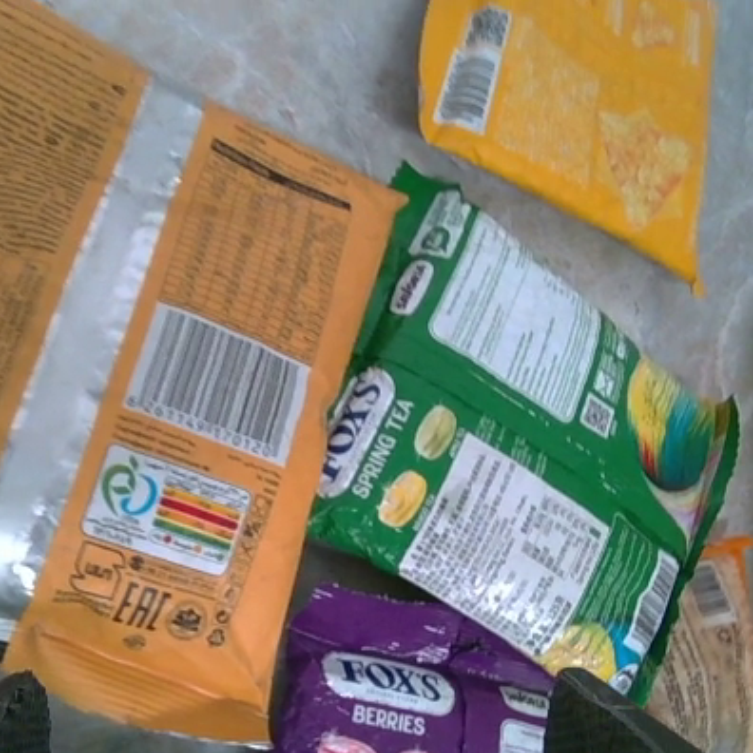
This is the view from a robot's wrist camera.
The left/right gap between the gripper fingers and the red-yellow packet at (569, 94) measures 9.9 cm right.
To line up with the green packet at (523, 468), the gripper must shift right.
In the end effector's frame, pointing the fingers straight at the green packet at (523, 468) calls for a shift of 7.2 cm right and 3.8 cm down.
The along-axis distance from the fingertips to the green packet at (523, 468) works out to 13.6 cm.
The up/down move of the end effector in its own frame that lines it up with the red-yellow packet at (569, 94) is 6.6 cm up.
